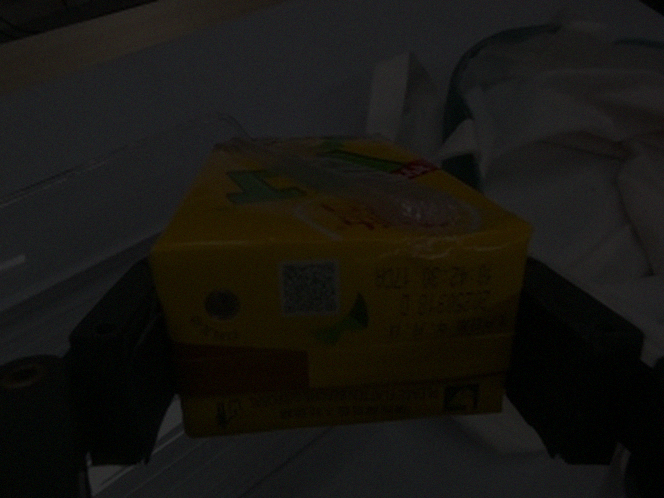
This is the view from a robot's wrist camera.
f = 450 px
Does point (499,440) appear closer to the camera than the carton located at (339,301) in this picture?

No.

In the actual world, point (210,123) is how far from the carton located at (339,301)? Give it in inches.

About 11.2 inches.

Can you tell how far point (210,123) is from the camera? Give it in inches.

About 12.8 inches.

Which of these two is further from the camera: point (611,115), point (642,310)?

Point (611,115).

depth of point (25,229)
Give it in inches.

About 10.1 inches.

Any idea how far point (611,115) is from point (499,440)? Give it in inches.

About 10.1 inches.

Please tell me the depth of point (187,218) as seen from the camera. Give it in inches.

About 3.2 inches.

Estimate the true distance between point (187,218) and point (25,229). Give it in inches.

About 9.3 inches.

